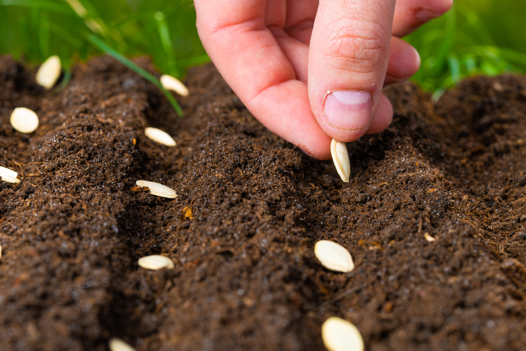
(1) What's the distance between the green grass blade seen at 136,70 and the white seed seen at 341,159, in cm? Just the number.
Solution: 7.4
(2) closer one? the green grass blade seen at 136,70 / the white seed seen at 341,159
Solution: white seed
